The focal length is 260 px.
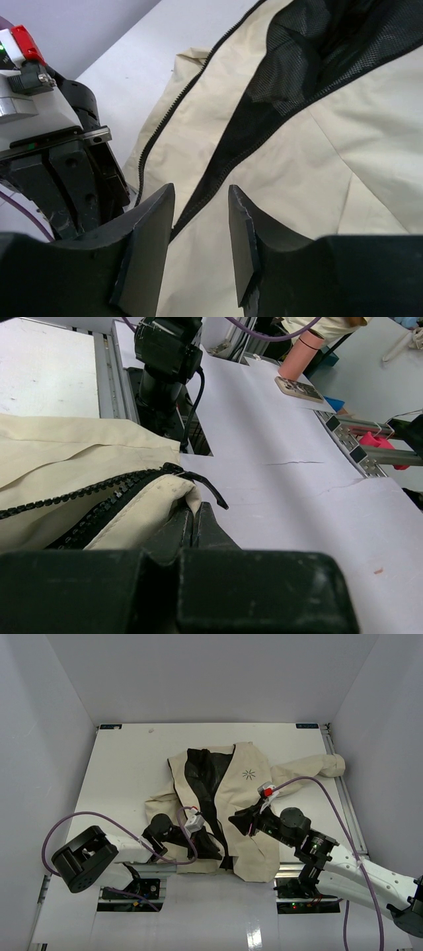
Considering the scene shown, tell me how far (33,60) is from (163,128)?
189 mm

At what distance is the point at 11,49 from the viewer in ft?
0.465

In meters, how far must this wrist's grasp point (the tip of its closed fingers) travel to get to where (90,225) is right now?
0.105

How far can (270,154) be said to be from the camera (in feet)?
0.964

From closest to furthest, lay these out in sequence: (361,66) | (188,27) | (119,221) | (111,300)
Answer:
1. (111,300)
2. (119,221)
3. (361,66)
4. (188,27)

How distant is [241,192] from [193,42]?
0.500 metres

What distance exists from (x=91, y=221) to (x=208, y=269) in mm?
181

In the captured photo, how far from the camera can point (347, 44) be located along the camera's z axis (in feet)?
1.144

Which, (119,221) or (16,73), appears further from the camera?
(16,73)

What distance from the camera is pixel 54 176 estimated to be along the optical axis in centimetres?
18.4

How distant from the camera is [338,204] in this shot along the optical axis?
25.8cm

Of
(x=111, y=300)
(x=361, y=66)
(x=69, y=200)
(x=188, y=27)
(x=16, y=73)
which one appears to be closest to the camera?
(x=111, y=300)

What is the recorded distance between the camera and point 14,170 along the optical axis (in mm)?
169

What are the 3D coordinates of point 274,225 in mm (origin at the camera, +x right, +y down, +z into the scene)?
(22, 22, 89)

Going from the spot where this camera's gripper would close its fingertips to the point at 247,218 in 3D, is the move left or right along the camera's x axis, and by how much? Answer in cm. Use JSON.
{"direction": "right", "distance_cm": 1.9}

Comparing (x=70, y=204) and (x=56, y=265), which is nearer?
(x=56, y=265)

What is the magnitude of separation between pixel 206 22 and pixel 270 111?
368 millimetres

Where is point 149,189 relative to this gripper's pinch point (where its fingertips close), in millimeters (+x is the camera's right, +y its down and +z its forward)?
(-73, 17, 177)

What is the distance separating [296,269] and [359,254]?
1.5 centimetres

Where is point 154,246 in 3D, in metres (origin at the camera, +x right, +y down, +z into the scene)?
(-0.021, 0.031, 0.097)

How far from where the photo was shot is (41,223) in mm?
476

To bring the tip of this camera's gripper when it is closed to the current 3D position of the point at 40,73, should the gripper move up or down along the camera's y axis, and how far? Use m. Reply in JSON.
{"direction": "up", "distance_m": 0.068}

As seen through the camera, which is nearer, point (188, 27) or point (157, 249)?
point (157, 249)

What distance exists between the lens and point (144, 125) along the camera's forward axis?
473mm

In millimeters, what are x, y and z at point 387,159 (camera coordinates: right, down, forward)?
(179, -3, 261)

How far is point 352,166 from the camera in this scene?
0.856ft

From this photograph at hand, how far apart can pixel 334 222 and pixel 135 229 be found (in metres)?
0.231
